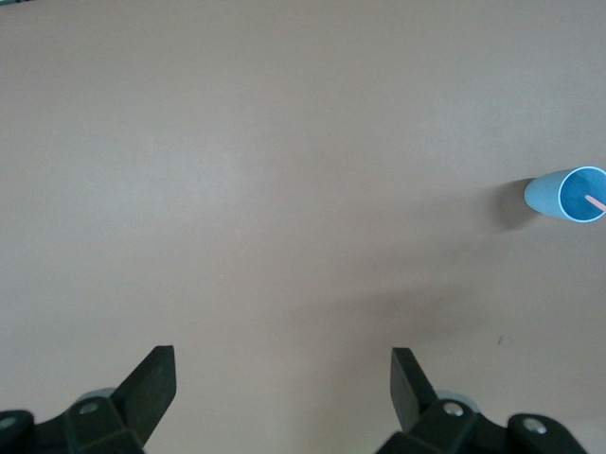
what is distance of pixel (287, 26) to the camera
In centimeters, please. Roughly is fine. Answer: 58
Distance from camera to pixel (39, 380): does it exceed 130 cm? (Y/N) Answer: N
From where this photo was taken, how far away is pixel (536, 285) in centimeters? Roughly is fine. Answer: 63
How far away from the viewer does pixel (286, 218) sit in centimeters? Roughly is fine. Answer: 62
